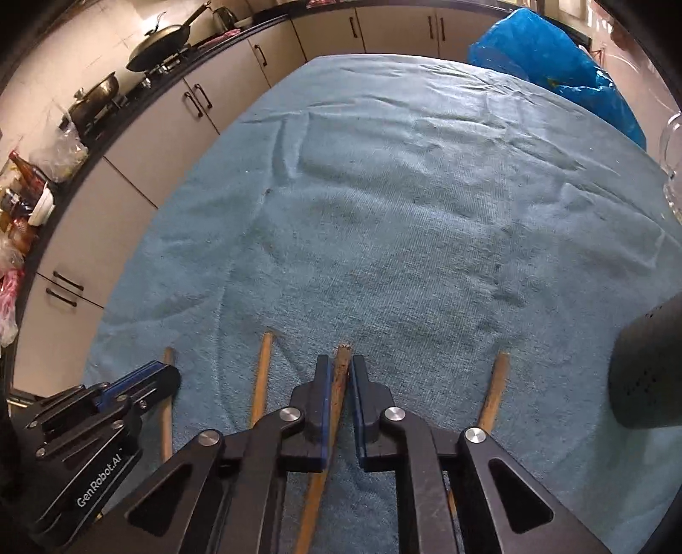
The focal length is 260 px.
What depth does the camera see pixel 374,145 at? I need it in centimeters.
18.4 centimeters
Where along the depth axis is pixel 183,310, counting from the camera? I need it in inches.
6.4 inches
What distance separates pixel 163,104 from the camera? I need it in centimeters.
54.6 centimeters
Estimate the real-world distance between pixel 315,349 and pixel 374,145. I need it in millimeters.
161 millimeters
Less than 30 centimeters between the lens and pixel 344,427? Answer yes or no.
yes
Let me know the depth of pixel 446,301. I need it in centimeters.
13.0 centimeters
